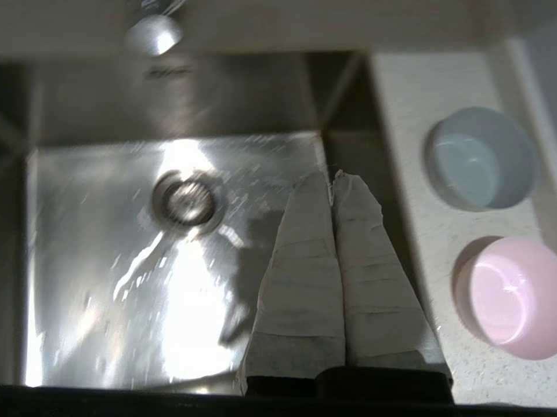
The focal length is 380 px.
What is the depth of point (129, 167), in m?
0.615
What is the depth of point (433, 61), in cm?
48.7
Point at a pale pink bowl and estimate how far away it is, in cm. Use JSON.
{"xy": [522, 297], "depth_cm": 41.9}
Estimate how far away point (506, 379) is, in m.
0.390
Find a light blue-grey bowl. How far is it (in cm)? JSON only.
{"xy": [478, 158], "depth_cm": 46.2}
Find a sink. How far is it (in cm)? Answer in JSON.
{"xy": [93, 324], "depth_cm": 54.2}
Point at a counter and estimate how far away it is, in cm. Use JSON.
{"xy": [430, 243], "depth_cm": 42.2}
